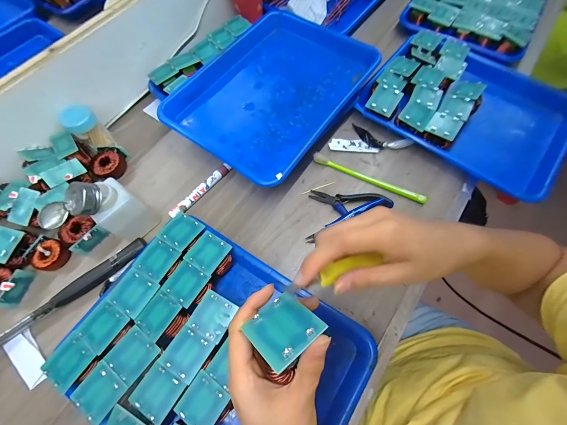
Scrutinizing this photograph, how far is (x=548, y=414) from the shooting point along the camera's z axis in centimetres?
18.4

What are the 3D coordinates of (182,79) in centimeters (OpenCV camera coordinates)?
(-17.7, -23.4, 47.5)

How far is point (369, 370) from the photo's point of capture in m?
0.295

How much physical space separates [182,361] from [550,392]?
1.110ft

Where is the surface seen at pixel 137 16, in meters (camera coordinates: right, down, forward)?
(-0.245, -0.328, 0.459)

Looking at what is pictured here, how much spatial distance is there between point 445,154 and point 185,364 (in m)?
0.464

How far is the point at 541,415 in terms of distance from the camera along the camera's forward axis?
0.610 ft

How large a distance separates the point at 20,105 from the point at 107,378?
15.44 inches

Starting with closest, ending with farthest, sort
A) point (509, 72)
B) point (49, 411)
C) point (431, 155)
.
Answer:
point (49, 411) < point (431, 155) < point (509, 72)

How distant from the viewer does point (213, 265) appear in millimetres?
336

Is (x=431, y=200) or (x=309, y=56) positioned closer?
(x=431, y=200)

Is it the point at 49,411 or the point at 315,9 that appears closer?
the point at 49,411

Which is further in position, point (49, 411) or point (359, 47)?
point (359, 47)

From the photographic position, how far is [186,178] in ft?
1.495

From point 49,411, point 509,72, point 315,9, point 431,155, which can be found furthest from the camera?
point 315,9

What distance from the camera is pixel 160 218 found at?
1.383 feet

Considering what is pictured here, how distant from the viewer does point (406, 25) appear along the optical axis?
1.877 feet

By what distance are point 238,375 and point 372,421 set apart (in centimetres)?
26.3

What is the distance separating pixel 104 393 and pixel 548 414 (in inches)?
15.93

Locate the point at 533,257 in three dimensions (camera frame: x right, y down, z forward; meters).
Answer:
(0.282, 0.051, 0.285)

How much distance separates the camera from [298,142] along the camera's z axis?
426 millimetres

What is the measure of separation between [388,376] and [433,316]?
0.172 metres

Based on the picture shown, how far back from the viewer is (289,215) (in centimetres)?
41.2
